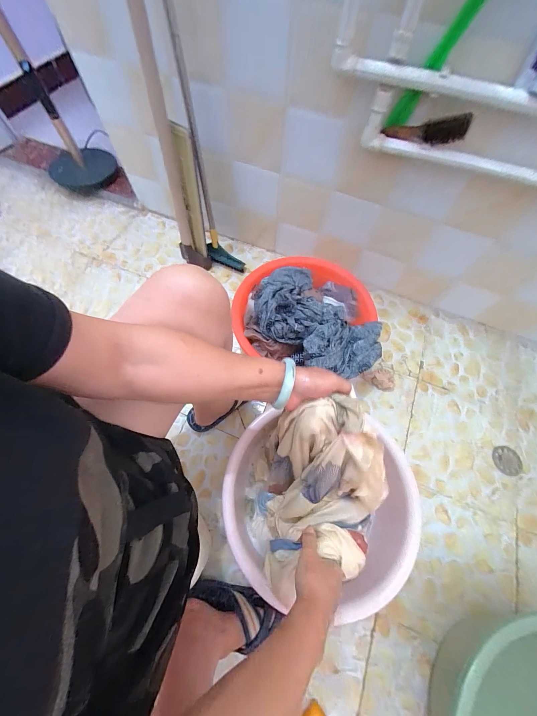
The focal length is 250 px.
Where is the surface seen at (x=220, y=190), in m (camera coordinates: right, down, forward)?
(-0.141, -0.496, 0.743)

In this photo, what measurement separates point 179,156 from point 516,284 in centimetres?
95.5

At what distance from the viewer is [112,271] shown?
852mm

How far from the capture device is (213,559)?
575 millimetres

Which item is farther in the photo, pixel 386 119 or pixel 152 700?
pixel 386 119

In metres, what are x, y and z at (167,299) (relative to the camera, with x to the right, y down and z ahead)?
(-0.127, -0.074, 0.317)

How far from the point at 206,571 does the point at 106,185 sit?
124.7cm

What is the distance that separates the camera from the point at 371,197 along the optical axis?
2.162ft

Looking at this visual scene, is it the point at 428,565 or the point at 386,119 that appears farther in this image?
the point at 428,565

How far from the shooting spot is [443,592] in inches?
22.23

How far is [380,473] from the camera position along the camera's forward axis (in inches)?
15.78

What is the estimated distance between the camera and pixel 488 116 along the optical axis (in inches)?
17.28

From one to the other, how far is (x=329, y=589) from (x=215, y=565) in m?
0.347

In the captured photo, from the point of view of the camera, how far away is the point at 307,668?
0.841 ft

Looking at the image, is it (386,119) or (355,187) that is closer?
(386,119)

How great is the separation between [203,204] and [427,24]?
0.539 m

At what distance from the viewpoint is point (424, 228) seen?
677 mm

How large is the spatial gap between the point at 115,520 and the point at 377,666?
0.663 meters

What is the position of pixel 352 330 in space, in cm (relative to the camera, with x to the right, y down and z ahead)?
(22.1, -7.4, 66.2)

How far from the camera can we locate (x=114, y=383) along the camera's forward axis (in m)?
0.262

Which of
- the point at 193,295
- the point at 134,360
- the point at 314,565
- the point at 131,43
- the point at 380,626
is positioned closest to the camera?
the point at 134,360

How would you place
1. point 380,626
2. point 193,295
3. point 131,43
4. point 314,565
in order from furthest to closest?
point 380,626 → point 131,43 → point 314,565 → point 193,295

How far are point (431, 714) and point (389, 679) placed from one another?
0.081 meters
